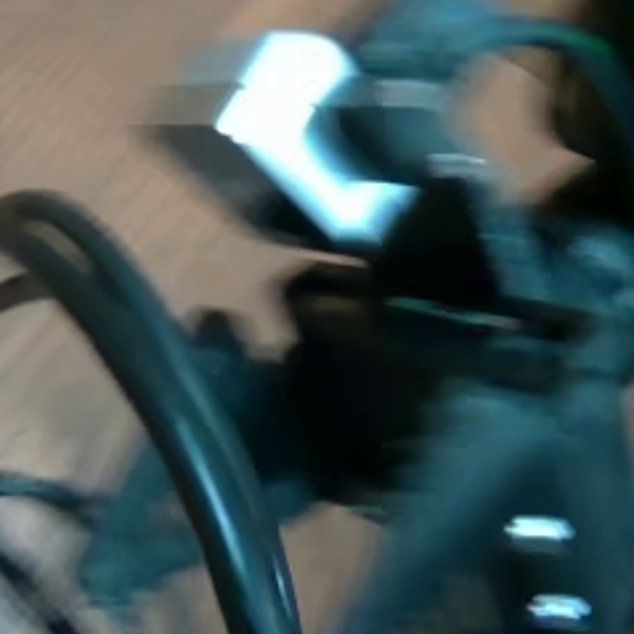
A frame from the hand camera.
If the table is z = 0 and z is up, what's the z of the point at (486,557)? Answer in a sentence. Measured up from the table, the point at (486,557) is at 331 mm.
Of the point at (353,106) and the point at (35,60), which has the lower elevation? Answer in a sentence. The one that's lower is the point at (35,60).
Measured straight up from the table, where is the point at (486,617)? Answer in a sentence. Relative to the table, the height of the point at (486,617) is 320 mm.
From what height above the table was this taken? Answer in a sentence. The camera is 456 mm above the table.
